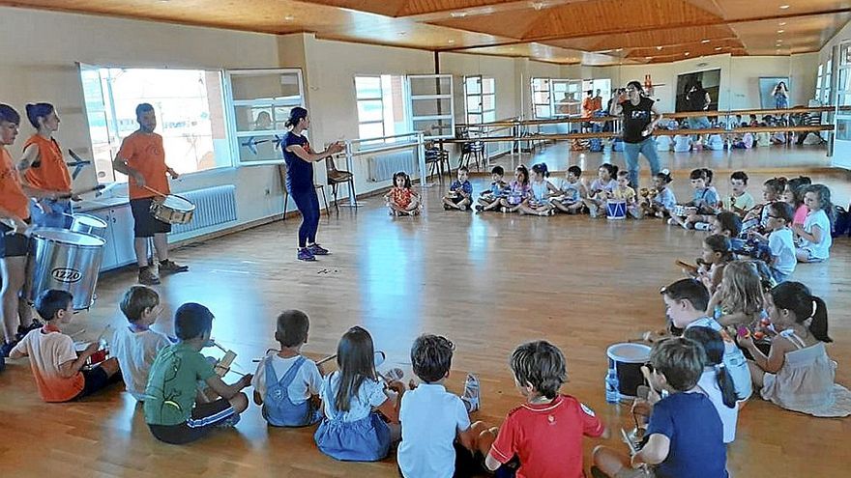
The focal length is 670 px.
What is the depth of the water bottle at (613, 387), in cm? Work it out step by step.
Edge pixels: (609, 366), (615, 403)
True size ≈ 16.8 cm
Size in the image = √((615 − 609)² + (403 − 366)²) = 37 px
Depth = focal length × true size ÷ size in the image = 670 × 16.8 ÷ 37 = 304.2 cm
